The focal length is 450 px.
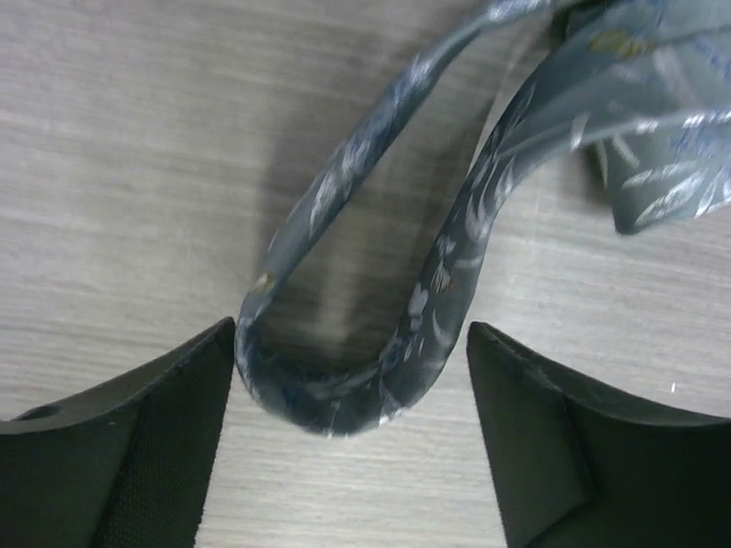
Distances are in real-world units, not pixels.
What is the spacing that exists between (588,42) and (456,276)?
0.07 m

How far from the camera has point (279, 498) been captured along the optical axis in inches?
7.57

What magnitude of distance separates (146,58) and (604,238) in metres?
0.16

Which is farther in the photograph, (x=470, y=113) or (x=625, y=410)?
(x=470, y=113)

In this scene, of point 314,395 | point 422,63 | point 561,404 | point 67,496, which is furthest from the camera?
point 314,395

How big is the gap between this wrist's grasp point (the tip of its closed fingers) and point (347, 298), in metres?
0.02

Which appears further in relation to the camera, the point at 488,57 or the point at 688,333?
the point at 688,333

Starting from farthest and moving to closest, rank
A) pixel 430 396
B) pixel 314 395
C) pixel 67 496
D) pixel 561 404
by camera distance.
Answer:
pixel 430 396
pixel 314 395
pixel 561 404
pixel 67 496

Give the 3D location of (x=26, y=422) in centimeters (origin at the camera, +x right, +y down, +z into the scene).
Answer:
(-5.0, 2.2, 6.6)

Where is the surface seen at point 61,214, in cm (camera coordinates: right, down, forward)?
(-9.9, -2.0, 14.4)

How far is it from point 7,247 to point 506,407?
0.535ft

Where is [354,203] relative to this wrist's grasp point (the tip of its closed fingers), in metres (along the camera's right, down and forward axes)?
(-0.001, -0.043, 0.002)

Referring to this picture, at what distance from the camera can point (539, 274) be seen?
16.7 centimetres

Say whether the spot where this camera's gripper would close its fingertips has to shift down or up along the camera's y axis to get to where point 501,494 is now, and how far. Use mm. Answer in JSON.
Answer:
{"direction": "down", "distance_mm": 39}

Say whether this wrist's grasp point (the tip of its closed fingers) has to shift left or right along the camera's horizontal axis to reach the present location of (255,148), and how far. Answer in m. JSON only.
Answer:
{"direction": "left", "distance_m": 0.032}

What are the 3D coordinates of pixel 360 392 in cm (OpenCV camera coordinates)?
(-0.2, 4.0, 15.4)

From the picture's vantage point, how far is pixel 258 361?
5.54 inches

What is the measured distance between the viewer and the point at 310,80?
137 millimetres

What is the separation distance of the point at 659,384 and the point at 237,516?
191 mm

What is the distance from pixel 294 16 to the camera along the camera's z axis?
13.1 cm

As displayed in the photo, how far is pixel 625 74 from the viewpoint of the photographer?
0.359ft

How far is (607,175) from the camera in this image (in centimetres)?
13.8

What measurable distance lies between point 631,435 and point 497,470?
6.5 centimetres

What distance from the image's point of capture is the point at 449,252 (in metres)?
0.13

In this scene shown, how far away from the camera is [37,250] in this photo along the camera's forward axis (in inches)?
5.80

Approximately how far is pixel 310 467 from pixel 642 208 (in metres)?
0.16

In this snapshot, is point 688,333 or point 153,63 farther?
point 688,333
